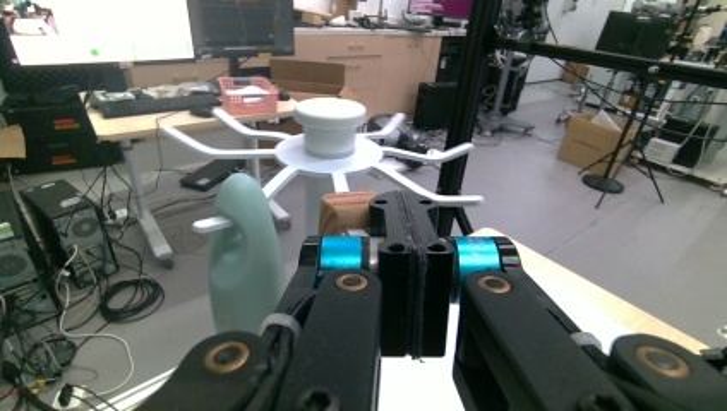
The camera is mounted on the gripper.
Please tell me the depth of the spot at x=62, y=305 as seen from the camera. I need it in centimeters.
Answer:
132.1
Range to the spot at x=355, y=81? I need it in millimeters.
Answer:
2903
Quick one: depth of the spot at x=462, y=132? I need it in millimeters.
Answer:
1492
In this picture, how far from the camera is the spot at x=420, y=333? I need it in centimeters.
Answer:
8.7
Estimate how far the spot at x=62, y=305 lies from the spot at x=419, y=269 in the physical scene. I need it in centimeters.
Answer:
168.6
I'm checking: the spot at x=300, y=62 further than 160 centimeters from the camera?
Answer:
yes
